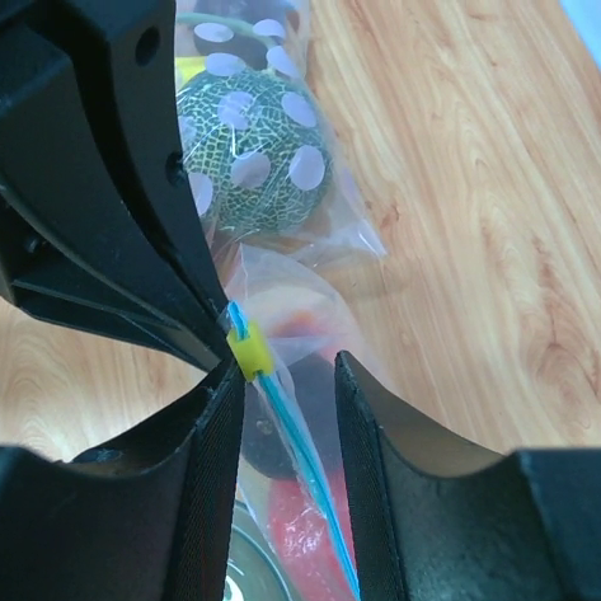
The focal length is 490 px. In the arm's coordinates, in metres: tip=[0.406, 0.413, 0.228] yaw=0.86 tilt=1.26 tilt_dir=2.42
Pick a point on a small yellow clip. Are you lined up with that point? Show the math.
Small yellow clip: pixel (252, 352)
Where the gripper would land if lowered straight down: (282, 446)
Gap right in the picture ≈ -0.010 m
Gap up in the picture ≈ -0.001 m
Picture right, in the arm's axes = (cos(yaw), sin(yaw)) = (cos(0.86), sin(0.86)) = (0.652, 0.758)
Picture up, in the arm's axes = (-sin(yaw), cos(yaw)) = (-0.758, 0.652)
Move = gap right × picture right + gap up × picture up = -0.010 × (0.652, 0.758) + (-0.001) × (-0.758, 0.652) = (-0.006, -0.008) m
Target = tip + move = (0.406, 0.413) + (-0.006, -0.008) = (0.400, 0.405) m
Distance to move = √((-0.006)² + (-0.008)²) = 0.010 m
Lined up (within 0.02 m)? 0.010 < 0.02, so yes
